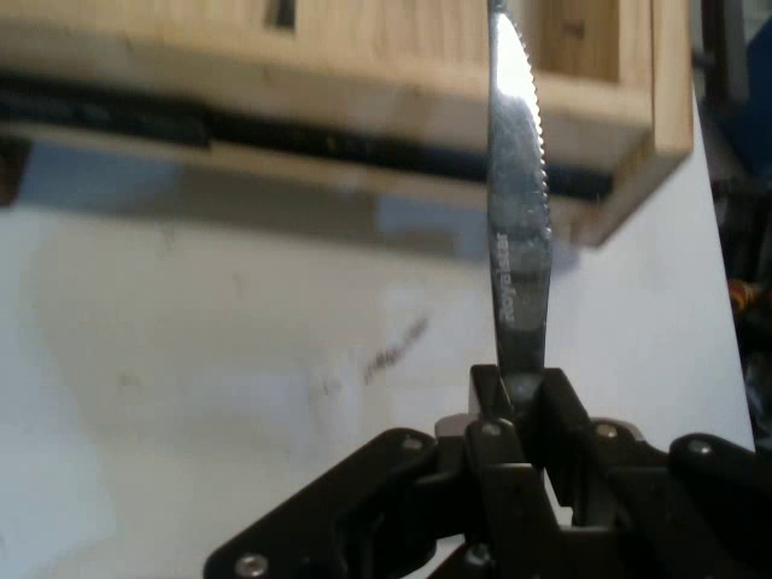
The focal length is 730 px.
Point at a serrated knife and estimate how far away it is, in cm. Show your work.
Location: (520, 216)
Edges: (487, 188), (546, 184)
Span in the image = sqrt((546 - 487)^2 + (188 - 184)^2) = 59 px
True span: about 1.4 cm
Distance = focal length * true span / span in the image = 730 * 1.4 / 59 = 17.3 cm
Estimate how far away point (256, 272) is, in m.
0.383
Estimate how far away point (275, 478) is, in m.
0.349
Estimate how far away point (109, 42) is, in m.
0.285
